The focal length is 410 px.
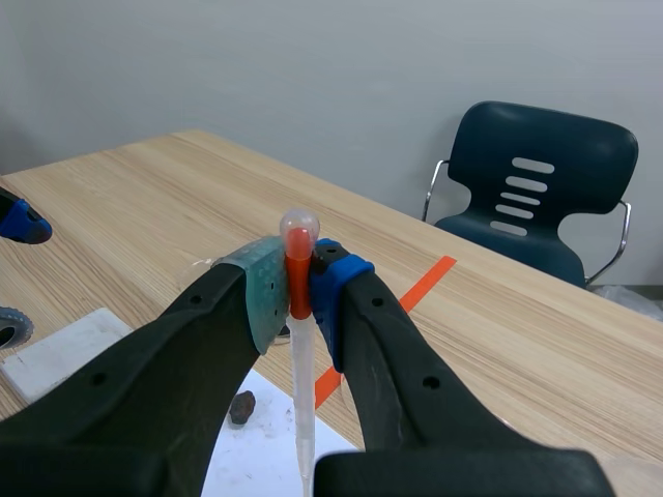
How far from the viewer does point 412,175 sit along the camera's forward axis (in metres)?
1.258

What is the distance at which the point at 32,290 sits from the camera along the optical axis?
467 mm

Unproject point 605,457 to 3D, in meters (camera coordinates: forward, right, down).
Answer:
(0.359, 0.241, 0.190)

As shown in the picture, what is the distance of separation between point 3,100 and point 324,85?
2.868 ft

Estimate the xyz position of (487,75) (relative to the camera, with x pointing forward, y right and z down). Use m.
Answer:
(1.060, 0.394, -0.453)

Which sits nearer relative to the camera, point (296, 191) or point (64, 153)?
point (296, 191)

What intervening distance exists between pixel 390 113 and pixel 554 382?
90.0 centimetres

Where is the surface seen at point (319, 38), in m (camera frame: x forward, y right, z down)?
(1.039, -0.048, -0.537)

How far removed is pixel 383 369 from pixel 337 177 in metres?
1.235

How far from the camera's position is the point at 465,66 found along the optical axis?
1.056 meters

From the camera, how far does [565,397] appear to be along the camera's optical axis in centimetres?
40.9

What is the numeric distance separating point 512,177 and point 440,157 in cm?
21.7

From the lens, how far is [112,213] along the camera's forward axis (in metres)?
0.619

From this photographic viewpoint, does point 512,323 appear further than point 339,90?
No

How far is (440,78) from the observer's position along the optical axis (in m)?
1.081

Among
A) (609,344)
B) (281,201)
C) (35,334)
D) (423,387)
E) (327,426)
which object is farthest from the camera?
(281,201)

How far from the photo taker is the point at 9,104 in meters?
1.092

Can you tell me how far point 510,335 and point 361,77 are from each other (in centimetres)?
85.3

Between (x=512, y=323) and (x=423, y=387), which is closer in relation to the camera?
(x=423, y=387)

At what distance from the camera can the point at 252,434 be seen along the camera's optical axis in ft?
1.144

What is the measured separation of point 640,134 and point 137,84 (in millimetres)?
1366

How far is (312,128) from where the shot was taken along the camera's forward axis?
118.9 centimetres

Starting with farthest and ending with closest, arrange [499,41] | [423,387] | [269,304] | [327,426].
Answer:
[499,41], [327,426], [269,304], [423,387]
